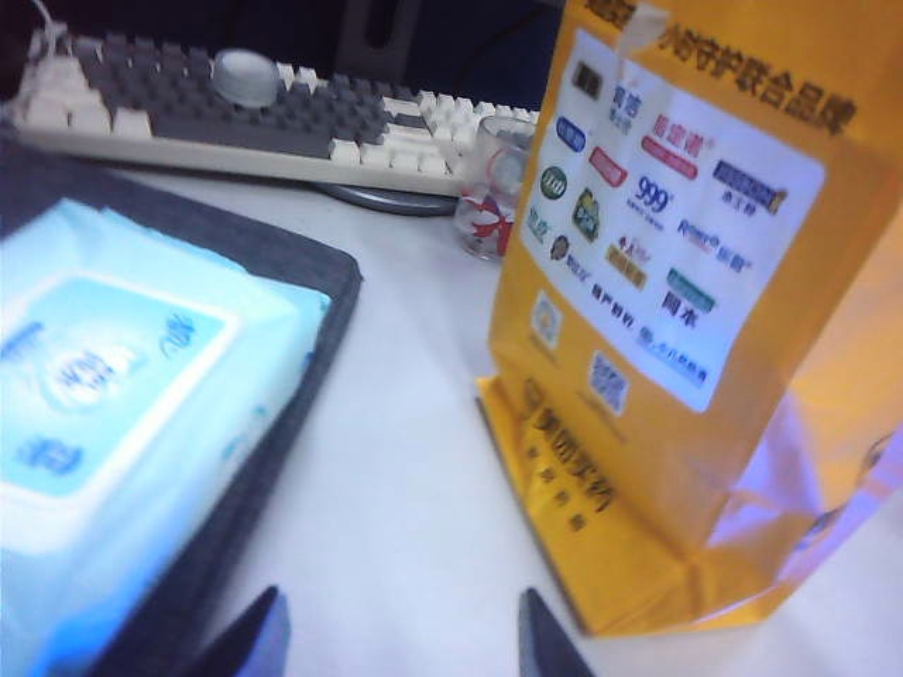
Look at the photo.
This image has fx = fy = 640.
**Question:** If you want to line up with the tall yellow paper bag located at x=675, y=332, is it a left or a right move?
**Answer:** Right, judging by the image.

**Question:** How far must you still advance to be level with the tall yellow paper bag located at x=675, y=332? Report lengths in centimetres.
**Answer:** I'd say 10.8 centimetres.

